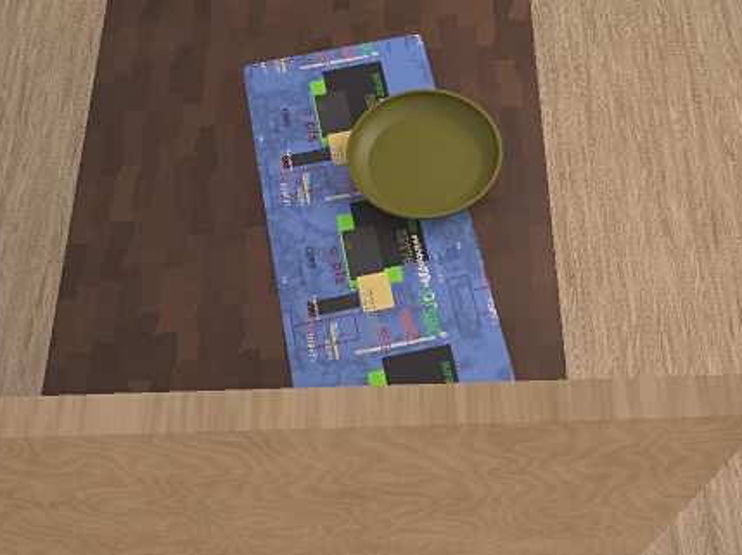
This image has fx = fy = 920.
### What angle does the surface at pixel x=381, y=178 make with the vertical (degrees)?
88

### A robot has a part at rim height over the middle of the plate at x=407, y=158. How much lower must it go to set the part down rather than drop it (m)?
0.021

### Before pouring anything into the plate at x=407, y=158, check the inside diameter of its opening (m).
0.182

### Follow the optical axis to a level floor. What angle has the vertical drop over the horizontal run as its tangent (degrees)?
62

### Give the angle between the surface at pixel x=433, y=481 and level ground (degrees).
90

